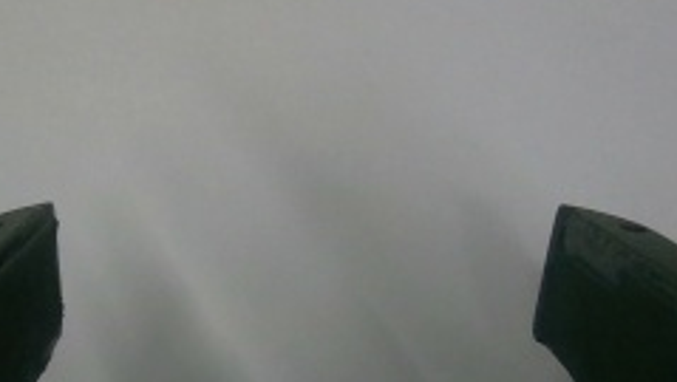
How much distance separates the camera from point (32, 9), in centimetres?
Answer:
roughly 17.6 centimetres
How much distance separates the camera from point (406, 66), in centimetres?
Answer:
roughly 17.3 centimetres
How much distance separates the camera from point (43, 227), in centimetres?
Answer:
roughly 8.4 centimetres
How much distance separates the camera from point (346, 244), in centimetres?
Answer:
roughly 14.5 centimetres
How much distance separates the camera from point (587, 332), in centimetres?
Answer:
roughly 8.9 centimetres
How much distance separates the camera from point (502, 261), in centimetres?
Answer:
roughly 14.6 centimetres
